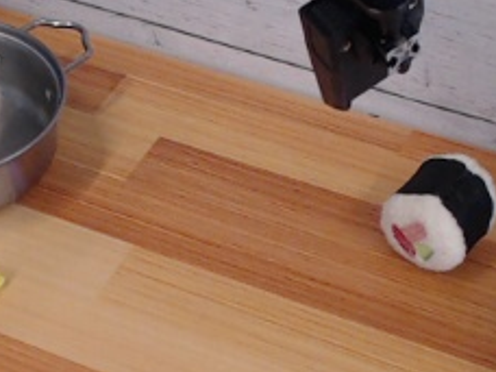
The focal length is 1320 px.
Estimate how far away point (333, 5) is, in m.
0.331
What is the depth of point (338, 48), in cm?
33.3
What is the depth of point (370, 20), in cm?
33.1
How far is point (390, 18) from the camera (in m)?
0.319
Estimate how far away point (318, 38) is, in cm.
33.6
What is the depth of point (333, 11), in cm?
33.0
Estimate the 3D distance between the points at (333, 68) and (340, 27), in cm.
1.6
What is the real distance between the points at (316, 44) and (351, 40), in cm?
1.2
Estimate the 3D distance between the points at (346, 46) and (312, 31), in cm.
1.0
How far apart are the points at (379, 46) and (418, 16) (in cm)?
2.1
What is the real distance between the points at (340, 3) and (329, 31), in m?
0.008
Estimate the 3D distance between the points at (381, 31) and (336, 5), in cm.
1.4
